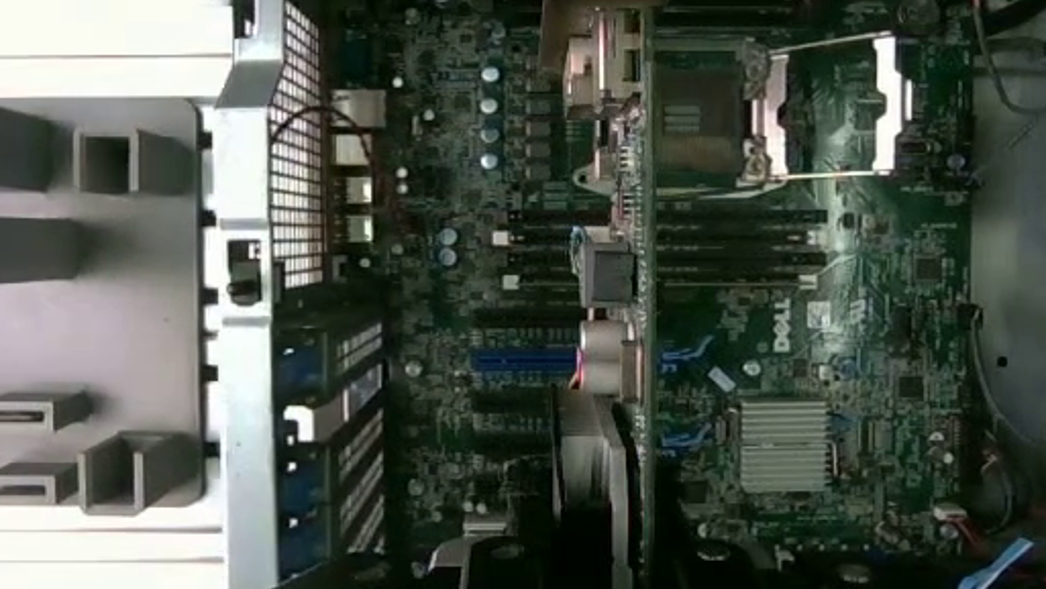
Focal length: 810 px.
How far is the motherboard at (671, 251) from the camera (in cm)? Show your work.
Real size ≈ 29.2 cm
Opposite edges: (370, 255), (967, 248)
Size in the image = sqrt((967 - 370)^2 + (255 - 248)^2) = 597 px
Depth = focal length * real size / size in the image = 810 * 29.2 / 597 = 39.6 cm
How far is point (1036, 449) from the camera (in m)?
0.397
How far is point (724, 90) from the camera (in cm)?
38.5
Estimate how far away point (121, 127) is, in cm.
40.2
